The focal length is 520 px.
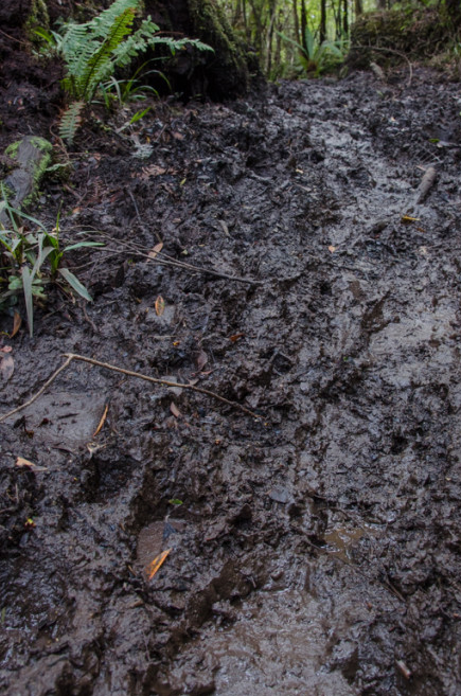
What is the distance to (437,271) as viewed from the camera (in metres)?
2.70

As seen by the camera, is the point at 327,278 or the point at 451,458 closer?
the point at 451,458

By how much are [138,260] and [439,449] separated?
1584mm

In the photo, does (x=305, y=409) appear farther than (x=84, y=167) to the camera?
No

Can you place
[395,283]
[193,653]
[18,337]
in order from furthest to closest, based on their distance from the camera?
1. [395,283]
2. [18,337]
3. [193,653]

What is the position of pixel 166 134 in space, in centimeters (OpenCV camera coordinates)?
(-42, -144, 343)

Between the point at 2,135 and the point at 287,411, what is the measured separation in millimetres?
2237

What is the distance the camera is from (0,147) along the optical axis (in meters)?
2.83

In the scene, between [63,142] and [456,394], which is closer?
[456,394]

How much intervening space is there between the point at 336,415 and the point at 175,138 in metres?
2.28

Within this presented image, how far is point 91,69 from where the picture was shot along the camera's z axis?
3192 mm

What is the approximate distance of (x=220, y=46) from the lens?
166 inches

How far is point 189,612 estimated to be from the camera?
1506 mm

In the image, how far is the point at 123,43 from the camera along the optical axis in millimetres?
3168

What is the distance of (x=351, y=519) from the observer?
1.73m

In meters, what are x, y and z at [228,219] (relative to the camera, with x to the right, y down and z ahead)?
(-0.01, -0.73, 2.89)

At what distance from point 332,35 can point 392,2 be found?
26.9 ft

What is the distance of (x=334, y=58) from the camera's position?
25.5 ft

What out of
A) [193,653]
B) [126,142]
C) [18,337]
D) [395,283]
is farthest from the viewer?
[126,142]

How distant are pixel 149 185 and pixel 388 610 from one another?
238 centimetres

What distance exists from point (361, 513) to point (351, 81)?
19.6 feet

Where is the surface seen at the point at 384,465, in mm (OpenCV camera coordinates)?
(560, 419, 1870)

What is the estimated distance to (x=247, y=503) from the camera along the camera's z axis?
1.77 metres
